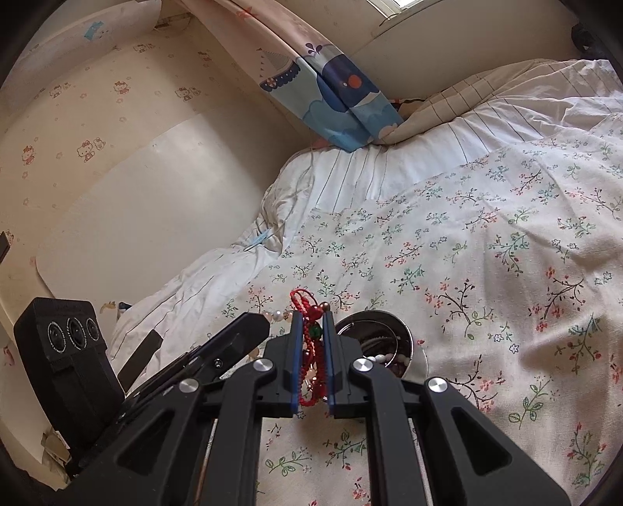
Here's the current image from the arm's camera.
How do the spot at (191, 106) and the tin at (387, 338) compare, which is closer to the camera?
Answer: The tin at (387, 338).
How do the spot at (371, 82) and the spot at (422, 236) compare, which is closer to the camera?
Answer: The spot at (422, 236).
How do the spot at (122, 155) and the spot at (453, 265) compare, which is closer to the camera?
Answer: The spot at (453, 265).
